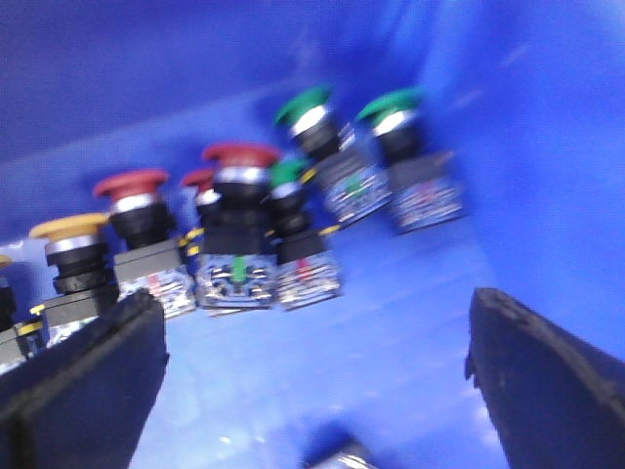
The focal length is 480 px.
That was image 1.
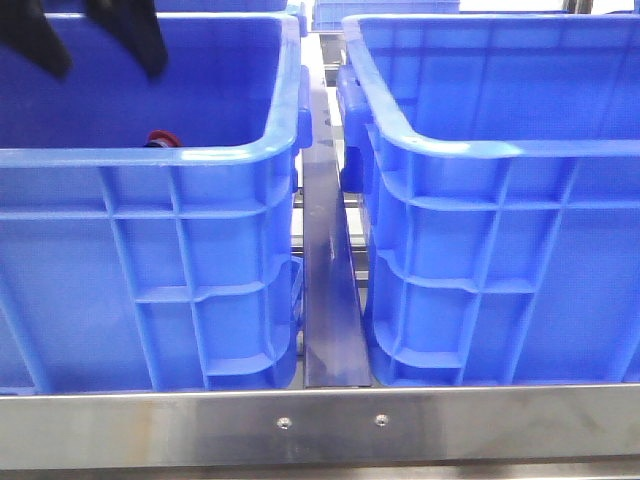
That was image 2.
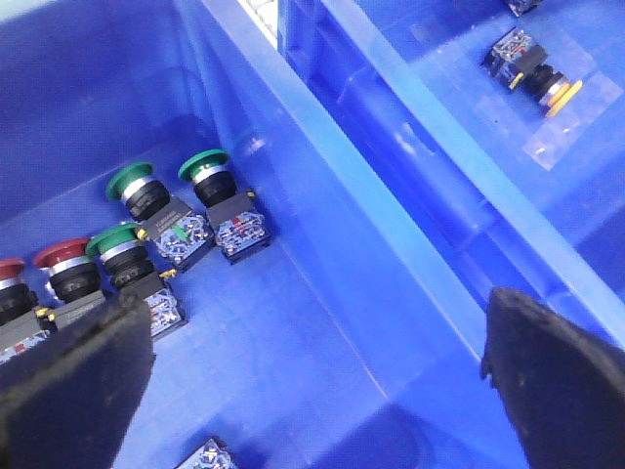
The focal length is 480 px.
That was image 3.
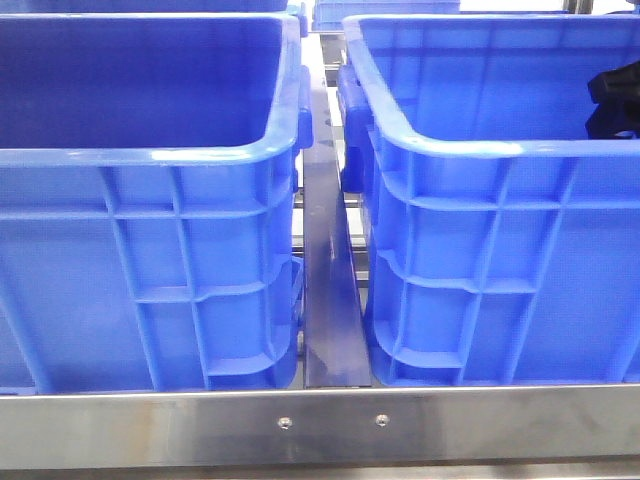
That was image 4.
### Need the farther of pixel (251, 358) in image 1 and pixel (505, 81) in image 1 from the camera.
Pixel (251, 358) in image 1.

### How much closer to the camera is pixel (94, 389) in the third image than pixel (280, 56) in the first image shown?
18.6 cm.

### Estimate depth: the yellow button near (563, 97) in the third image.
40.8 cm.

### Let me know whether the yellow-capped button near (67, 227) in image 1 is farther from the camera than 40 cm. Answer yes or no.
No.

